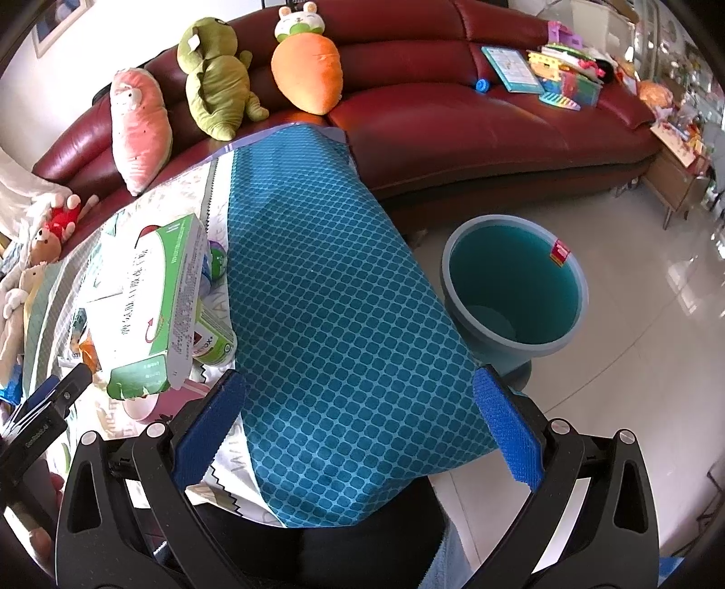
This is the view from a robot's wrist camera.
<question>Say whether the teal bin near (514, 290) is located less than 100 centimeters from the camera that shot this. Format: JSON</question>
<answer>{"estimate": true}</answer>
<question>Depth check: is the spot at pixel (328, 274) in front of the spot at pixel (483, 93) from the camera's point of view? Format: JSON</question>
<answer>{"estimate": true}</answer>
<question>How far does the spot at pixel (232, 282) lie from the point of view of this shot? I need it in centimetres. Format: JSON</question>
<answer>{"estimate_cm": 31.1}</answer>
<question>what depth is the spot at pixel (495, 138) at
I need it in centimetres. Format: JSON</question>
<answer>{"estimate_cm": 59.6}</answer>
